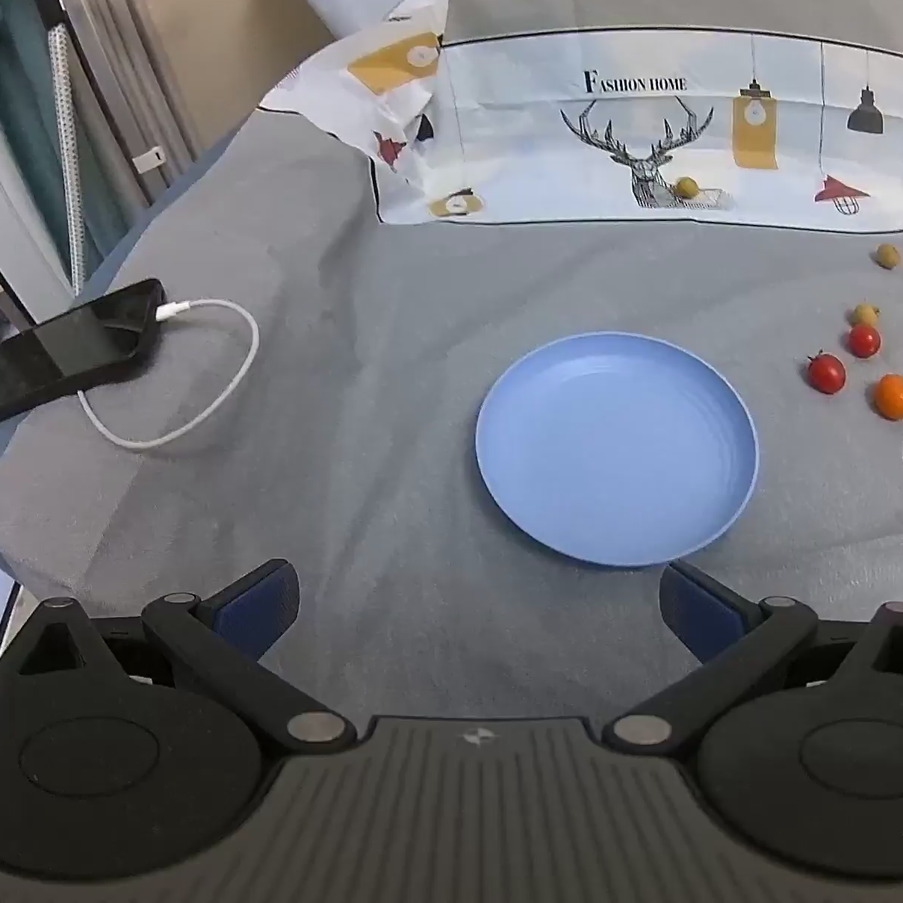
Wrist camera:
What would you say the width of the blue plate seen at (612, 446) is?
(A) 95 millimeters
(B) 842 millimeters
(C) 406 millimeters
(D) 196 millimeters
D
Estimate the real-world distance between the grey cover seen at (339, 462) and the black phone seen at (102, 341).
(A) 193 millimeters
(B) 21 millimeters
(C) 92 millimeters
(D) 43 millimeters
A
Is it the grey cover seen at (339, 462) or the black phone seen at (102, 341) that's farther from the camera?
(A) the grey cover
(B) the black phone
A
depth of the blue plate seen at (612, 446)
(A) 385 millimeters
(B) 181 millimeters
A
